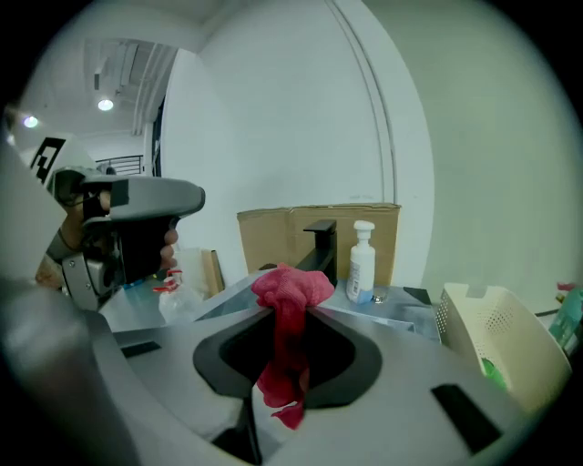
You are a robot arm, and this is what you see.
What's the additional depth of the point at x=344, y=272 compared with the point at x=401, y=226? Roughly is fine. 9cm
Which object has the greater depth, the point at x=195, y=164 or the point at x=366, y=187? The point at x=195, y=164
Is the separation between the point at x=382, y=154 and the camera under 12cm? No
